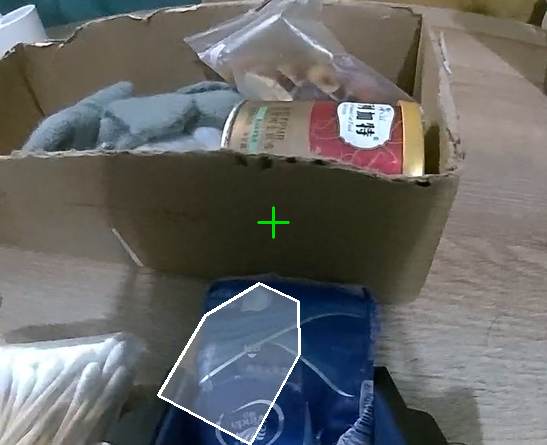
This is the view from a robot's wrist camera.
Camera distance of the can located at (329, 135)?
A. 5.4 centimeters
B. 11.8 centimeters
B. 11.8 centimeters

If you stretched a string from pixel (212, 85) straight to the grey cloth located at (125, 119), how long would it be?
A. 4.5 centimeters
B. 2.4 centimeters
A. 4.5 centimeters

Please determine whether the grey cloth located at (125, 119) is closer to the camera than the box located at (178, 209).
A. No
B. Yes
A. No

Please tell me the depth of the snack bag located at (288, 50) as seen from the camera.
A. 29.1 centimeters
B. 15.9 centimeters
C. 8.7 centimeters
B. 15.9 centimeters

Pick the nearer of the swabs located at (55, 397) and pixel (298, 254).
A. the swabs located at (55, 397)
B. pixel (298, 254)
A. the swabs located at (55, 397)

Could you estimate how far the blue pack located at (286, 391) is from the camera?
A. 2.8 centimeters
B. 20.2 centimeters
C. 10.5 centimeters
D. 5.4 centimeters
C. 10.5 centimeters

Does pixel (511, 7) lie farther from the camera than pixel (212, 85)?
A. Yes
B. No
A. Yes

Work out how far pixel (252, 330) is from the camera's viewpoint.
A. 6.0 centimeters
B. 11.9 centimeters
B. 11.9 centimeters

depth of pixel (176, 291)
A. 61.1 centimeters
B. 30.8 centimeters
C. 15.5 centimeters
C. 15.5 centimeters

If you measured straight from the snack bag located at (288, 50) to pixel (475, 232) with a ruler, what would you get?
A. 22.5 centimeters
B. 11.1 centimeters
B. 11.1 centimeters

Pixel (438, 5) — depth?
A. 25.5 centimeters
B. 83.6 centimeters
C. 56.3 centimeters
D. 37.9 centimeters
D. 37.9 centimeters

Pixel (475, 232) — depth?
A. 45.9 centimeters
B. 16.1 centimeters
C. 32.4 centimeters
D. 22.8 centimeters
B. 16.1 centimeters

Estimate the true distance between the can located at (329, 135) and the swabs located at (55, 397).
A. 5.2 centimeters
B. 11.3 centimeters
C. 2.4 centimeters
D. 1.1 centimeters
B. 11.3 centimeters

